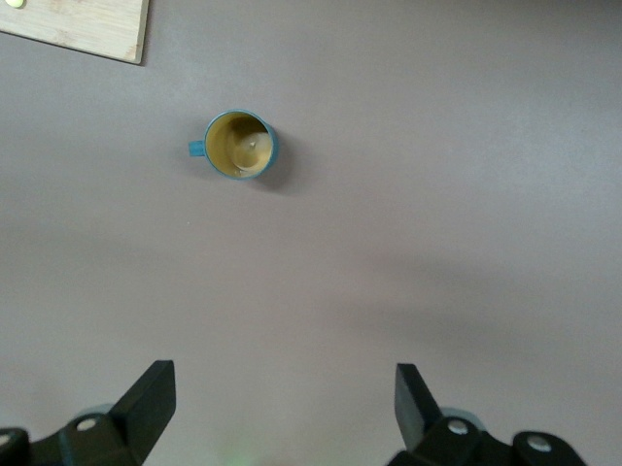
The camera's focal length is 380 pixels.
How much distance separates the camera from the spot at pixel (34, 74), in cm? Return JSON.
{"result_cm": 51.8}

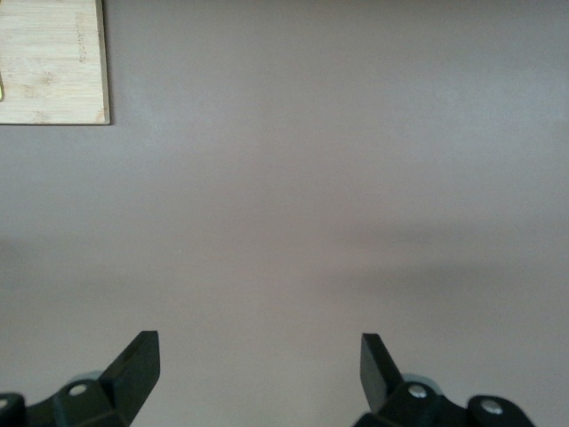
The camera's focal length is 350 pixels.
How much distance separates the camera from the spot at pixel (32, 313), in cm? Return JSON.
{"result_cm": 58.1}

